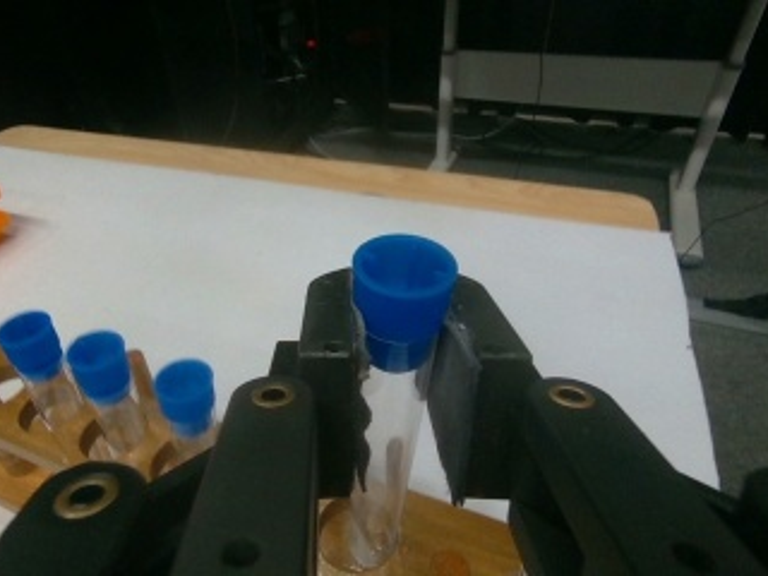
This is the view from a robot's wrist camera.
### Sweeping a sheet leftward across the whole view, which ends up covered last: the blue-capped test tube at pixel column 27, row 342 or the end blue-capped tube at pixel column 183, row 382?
The blue-capped test tube

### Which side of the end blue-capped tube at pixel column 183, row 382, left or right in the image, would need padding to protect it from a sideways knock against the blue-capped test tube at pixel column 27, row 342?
Left

